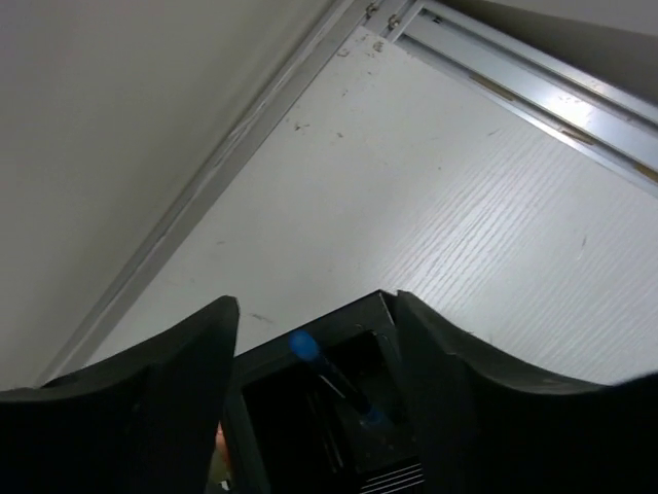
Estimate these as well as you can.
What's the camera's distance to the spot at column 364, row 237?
Approximately 33.3cm
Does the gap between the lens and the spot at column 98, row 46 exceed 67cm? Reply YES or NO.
NO
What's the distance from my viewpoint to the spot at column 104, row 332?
Approximately 42.2cm
